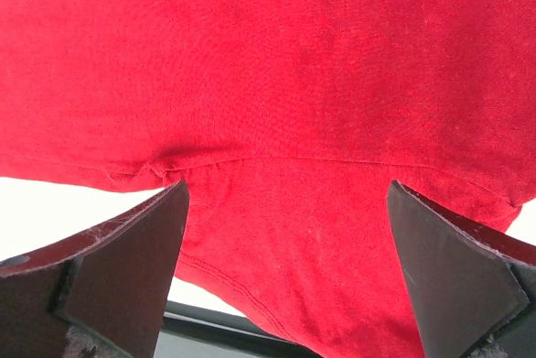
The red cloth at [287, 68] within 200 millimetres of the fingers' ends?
Yes.
